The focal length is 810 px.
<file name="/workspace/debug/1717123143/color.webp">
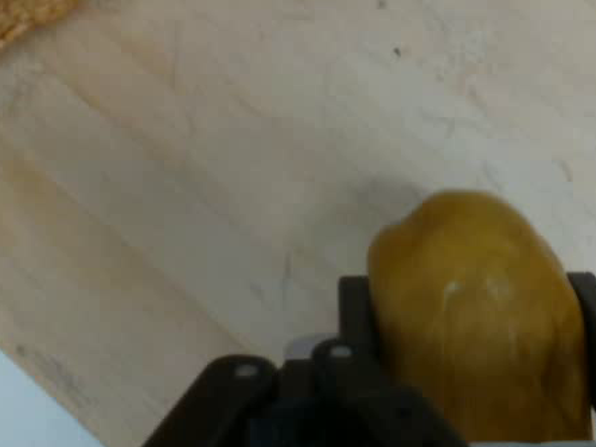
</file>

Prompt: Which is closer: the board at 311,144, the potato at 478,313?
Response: It's the potato.

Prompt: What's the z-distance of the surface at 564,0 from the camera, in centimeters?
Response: Roughly 23 cm.

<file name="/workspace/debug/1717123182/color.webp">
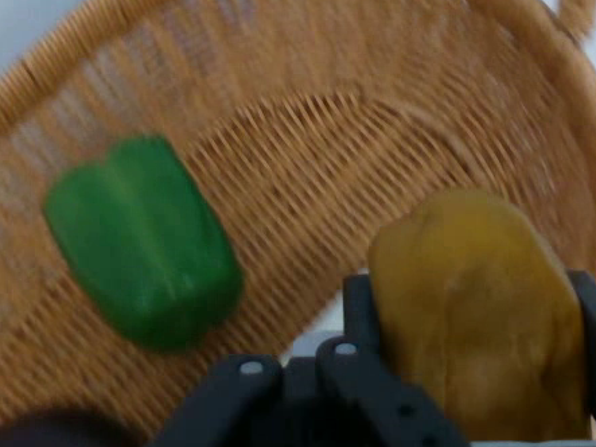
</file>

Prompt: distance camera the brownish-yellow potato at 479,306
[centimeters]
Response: 16 cm or so.

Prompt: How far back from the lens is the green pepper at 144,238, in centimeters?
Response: 32 cm.

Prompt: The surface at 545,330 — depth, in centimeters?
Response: Somewhere near 16 cm.

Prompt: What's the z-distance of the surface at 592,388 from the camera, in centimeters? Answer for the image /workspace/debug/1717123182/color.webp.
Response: Somewhere near 16 cm.

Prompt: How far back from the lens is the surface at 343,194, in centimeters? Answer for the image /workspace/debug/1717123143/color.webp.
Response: That's 22 cm.

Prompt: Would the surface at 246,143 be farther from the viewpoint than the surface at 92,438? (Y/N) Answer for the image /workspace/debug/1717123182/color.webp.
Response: Y

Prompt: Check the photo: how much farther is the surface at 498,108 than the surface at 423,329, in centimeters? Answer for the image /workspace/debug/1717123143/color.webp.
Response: It's 6 cm farther away.

